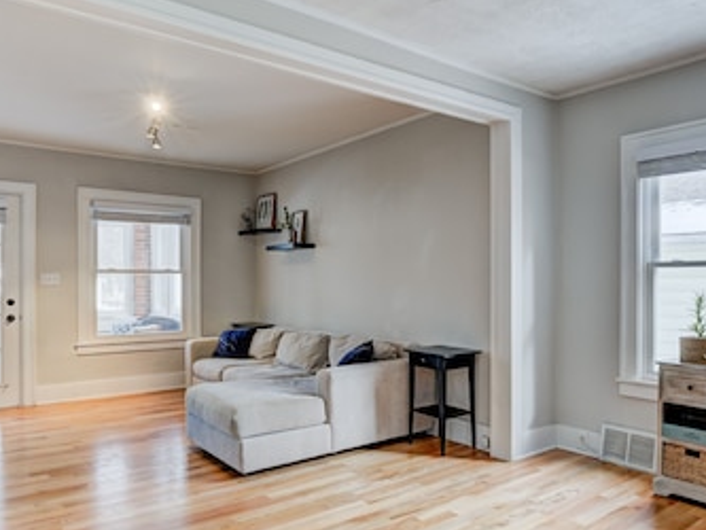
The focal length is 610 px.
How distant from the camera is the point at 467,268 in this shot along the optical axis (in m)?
4.52

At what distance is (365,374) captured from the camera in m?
4.40

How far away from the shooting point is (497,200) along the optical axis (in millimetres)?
4044

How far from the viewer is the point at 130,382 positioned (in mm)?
6726

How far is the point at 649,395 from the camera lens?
3.62 metres

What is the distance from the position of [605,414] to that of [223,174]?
16.7ft

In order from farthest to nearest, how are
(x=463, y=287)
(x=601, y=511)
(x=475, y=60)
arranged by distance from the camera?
(x=463, y=287)
(x=475, y=60)
(x=601, y=511)

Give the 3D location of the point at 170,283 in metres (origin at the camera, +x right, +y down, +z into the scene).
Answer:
(-2.02, 0.21, 7.11)

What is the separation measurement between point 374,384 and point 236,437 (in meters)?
1.06

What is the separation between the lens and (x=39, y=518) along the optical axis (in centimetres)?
330

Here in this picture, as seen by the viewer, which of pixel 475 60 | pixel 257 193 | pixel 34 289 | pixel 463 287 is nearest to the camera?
pixel 475 60

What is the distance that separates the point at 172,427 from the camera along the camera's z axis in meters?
5.20

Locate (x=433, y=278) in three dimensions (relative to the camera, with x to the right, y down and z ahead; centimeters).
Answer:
(65, 11, 481)

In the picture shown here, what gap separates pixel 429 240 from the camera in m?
4.86

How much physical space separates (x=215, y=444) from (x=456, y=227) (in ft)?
7.51

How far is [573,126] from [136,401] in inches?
190

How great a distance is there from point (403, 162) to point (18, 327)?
4.05 metres

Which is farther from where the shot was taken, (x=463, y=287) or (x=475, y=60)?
(x=463, y=287)

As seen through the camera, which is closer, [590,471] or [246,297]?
[590,471]

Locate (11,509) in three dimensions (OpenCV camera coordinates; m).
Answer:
(-1.80, 1.31, 3.42)

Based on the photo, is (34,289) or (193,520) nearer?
(193,520)

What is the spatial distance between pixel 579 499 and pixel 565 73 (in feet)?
8.39

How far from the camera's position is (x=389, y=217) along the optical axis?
208 inches
